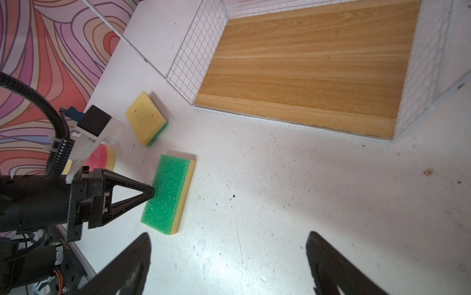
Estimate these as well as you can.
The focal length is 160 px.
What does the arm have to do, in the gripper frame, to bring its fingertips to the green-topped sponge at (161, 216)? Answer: left: 4.5 inches; down: 5.2 inches; forward: 5.3 inches
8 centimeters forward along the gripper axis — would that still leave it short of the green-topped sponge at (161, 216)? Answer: yep
